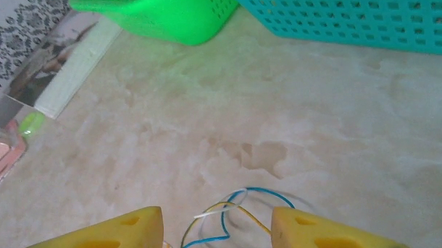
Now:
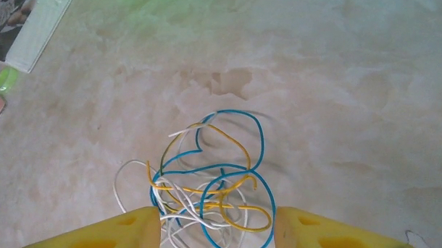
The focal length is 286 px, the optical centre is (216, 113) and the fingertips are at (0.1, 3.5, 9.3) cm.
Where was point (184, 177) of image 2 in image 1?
out of view
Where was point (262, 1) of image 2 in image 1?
[299, 73]
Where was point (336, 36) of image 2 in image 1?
[383, 119]
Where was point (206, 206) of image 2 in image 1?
out of view
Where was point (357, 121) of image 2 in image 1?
[414, 223]
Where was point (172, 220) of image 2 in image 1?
out of view
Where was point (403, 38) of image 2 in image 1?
out of view
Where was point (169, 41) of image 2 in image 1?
[199, 103]
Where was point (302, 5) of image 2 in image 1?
[343, 81]
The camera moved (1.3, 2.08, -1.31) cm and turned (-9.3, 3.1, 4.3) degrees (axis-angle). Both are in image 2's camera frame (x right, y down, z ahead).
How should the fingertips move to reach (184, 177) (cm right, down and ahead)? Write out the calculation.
Same point in image 1: out of view, so can't triangulate
Depth by eye ≈ 22.5 cm
Right of the camera = (x − centre x) × depth / focal length = (184 − 216) × 22.5 / 286 = -2.5 cm
Down from the camera = (y − centre y) × depth / focal length = (177 − 113) × 22.5 / 286 = 5.0 cm
Offset = (right, down, depth) − fingertips = (-2.5, 5.0, 22.5) − (0.1, 3.5, 9.3) = (-2.6, 1.5, 13.2) cm
Would the fingertips close on that exact spot? no
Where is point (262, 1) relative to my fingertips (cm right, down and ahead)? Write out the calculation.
Same point in image 1: (299, 73)
Lens distortion: small
Corrected for the turn = (299, 73) rotated by (9.3, -3.1, -4.3) degrees = (280, 19)
Parallax in x = 280 − 262 = 18 px
Pixels from centre = 280 − 216 = 64 px
Depth = (focal length × move right − pixels from centre × move ahead) / parallax = (286 × 1.3 − 64 × (-1.31)) / 18 = (371.8 − (-83.84)) / 18 = 455.64 / 18 = 25.3 cm
Right of the camera = (x − centre x) × depth / focal length = (262 − 216) × 25.3 / 286 = 4.1 cm
Down from the camera = (y − centre y) × depth / focal length = (1 − 113) × 25.3 / 286 = -9.9 cm
Offset = (right, down, depth) − fingertips = (4.1, -9.9, 25.3) − (0.1, 3.5, 9.3) = (4.0, -13.4, 16.0) cm
Would the fingertips close on that exact spot? no
